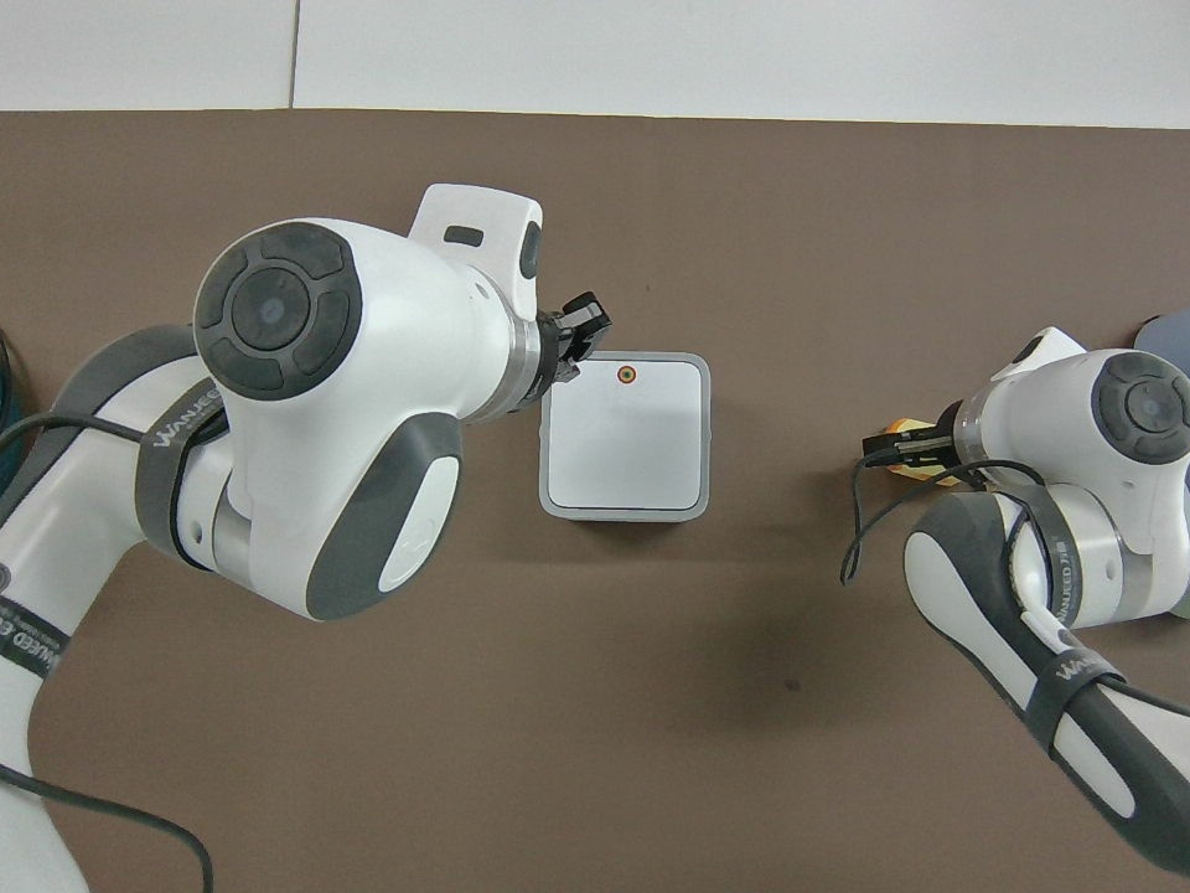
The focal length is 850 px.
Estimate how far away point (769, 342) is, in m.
0.90
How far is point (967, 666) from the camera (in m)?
0.85
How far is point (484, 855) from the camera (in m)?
0.82
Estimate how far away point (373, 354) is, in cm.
33.1
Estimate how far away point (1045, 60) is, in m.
0.95
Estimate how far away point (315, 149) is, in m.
0.92
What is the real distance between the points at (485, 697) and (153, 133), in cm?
70.8
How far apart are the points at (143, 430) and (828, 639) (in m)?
0.66
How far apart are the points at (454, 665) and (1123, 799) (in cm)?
60.6
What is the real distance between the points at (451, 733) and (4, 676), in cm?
52.3
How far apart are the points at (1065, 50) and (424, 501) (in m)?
0.93
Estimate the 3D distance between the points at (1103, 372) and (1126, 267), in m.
0.48
